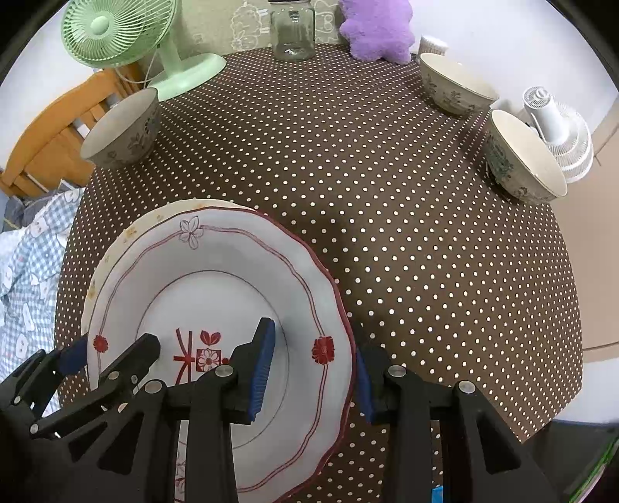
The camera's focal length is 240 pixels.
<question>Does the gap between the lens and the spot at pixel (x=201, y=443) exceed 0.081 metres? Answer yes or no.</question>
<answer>no</answer>
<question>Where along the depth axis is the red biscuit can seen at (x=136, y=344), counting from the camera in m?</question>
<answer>I can't find the red biscuit can in this picture.</answer>
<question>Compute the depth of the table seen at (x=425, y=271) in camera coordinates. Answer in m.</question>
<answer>The camera is 0.177 metres from the table seen at (x=425, y=271).</answer>
